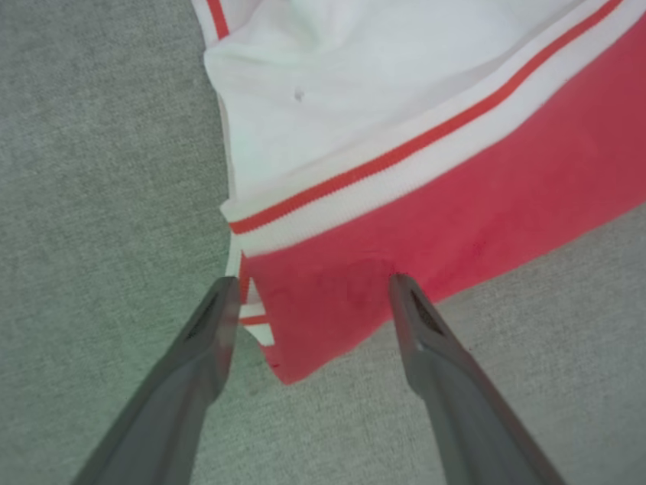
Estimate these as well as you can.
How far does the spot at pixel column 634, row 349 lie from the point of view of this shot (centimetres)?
I'd estimate 15.9 centimeters.

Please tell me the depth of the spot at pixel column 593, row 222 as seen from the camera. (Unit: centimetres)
Its depth is about 14.7 centimeters.

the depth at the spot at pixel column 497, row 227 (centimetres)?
About 13.9 centimeters from the camera.

